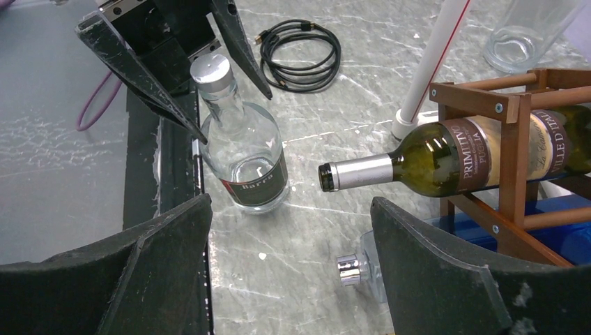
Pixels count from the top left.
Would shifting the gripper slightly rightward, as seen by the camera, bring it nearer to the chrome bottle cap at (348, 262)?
Yes
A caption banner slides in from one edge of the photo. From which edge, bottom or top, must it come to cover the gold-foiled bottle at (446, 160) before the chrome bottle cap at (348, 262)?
Top
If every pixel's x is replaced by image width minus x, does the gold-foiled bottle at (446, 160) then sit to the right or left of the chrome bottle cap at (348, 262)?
Left
